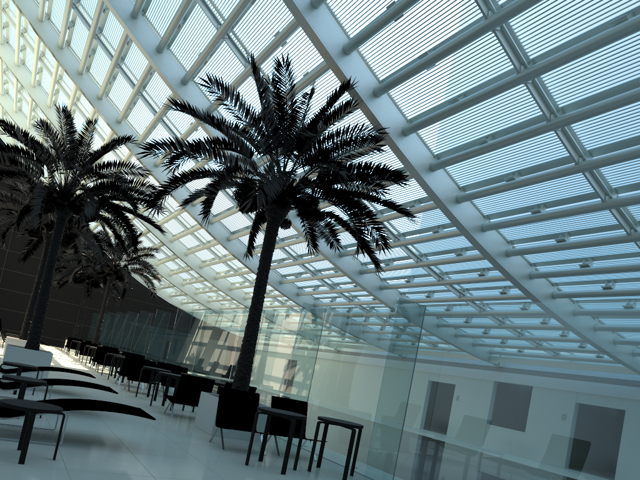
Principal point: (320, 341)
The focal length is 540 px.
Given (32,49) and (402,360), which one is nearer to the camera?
(402,360)

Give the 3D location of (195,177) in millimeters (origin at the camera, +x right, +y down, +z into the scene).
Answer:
(-2354, -3101, 10288)

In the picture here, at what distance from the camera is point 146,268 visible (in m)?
26.5

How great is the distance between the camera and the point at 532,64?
8.60 metres

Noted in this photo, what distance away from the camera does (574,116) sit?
8.54 meters

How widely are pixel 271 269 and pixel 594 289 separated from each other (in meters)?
12.6

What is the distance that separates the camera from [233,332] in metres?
14.3

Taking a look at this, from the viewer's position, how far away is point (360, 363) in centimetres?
898

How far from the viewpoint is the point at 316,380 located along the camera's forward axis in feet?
33.1

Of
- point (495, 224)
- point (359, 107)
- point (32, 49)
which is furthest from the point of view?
point (32, 49)

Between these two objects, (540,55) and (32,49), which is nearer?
(540,55)

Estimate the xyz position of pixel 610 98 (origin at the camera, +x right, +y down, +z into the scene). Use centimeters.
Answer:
(429, -359, 805)

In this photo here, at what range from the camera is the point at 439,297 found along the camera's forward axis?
1714 centimetres

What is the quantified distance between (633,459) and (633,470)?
0.10 m

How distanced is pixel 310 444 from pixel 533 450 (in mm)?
4709

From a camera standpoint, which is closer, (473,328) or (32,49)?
(473,328)

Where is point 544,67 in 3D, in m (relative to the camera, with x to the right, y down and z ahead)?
(3.36, -4.10, 8.15)

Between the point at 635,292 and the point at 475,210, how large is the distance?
3834 mm

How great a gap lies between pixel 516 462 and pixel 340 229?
11.1m

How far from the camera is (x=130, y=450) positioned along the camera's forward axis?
6656 mm

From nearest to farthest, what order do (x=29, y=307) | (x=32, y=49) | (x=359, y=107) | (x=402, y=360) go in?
1. (x=402, y=360)
2. (x=359, y=107)
3. (x=29, y=307)
4. (x=32, y=49)

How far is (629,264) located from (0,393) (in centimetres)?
1209

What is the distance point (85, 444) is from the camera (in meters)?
6.50
